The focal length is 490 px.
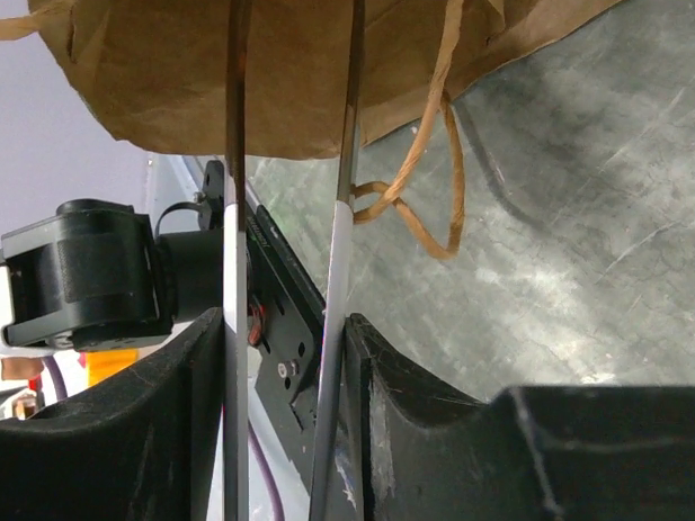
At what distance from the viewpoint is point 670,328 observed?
14.2cm

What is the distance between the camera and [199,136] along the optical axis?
0.181 metres

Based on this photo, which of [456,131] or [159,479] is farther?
[456,131]

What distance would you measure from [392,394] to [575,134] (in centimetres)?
11.7

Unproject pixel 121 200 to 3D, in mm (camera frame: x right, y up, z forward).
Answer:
(-289, 76, 599)

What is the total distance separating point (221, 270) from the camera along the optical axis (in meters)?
0.320

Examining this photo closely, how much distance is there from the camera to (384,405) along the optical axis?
7.7 centimetres

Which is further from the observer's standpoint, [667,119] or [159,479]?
[667,119]

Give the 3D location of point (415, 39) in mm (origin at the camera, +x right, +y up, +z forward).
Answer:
(27, 89, 198)

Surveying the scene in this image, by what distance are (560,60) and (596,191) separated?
0.043 metres

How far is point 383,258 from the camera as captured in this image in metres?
0.241

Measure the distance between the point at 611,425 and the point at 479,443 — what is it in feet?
0.033

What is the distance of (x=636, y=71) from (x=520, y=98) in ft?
0.120

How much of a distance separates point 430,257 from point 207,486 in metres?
0.136

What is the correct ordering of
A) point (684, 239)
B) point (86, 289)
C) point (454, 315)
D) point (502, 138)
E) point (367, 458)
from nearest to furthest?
point (367, 458), point (684, 239), point (502, 138), point (454, 315), point (86, 289)

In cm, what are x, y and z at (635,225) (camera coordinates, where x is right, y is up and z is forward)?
(8.2, 1.0, 14.7)

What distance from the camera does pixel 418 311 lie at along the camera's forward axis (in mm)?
225

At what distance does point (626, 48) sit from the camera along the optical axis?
14.3cm

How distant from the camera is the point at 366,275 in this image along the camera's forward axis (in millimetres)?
254

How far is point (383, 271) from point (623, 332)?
112mm

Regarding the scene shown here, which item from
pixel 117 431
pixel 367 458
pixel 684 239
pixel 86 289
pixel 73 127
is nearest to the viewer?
pixel 117 431

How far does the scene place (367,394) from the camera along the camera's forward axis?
89 millimetres

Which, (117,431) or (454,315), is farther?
(454,315)
